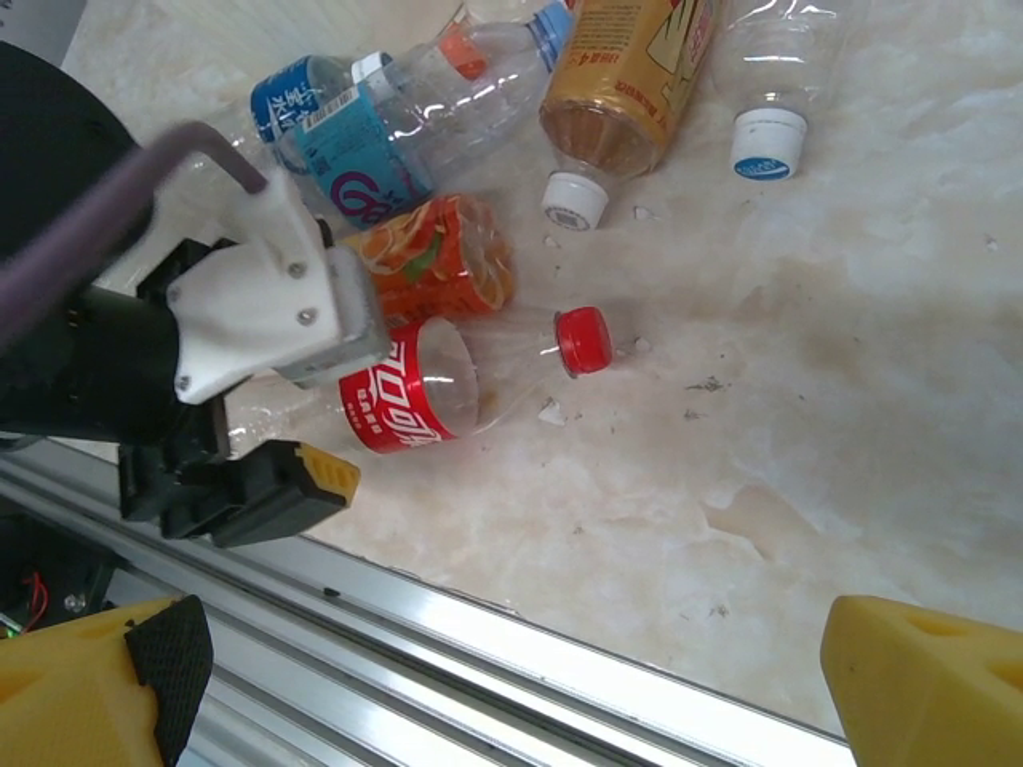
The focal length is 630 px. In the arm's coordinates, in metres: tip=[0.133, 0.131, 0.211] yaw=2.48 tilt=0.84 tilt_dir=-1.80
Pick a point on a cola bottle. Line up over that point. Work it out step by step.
Cola bottle: at (400, 400)
Going straight down, the gripper lands at: (712, 592)
Error right in the picture ≈ -0.126 m
Error up in the picture ≈ 0.088 m
Picture right, in the arm's axes = (cos(yaw), sin(yaw)) = (cos(2.48), sin(2.48)) = (-0.789, 0.614)
Picture up, in the arm's axes = (-sin(yaw), cos(yaw)) = (-0.614, -0.789)
Move = error right × picture right + error up × picture up = -0.126 × (-0.789, 0.614) + 0.088 × (-0.614, -0.789) = (0.045, -0.147) m
Target = tip + move = (0.133, 0.131) + (0.045, -0.147) = (0.178, -0.016) m
Distance to move = √(0.045² + (-0.147)²) = 0.154 m
Lined up before the move (within 0.02 m)? 0.154 ≥ 0.02, so no
